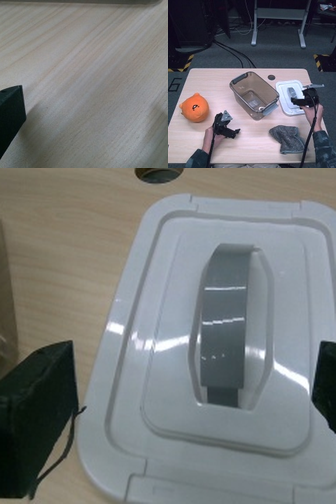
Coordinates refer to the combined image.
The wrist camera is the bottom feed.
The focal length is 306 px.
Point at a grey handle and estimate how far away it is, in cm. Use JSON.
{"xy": [231, 332], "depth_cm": 16.8}
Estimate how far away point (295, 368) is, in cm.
19.6
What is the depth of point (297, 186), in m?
0.28
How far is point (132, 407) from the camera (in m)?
0.19
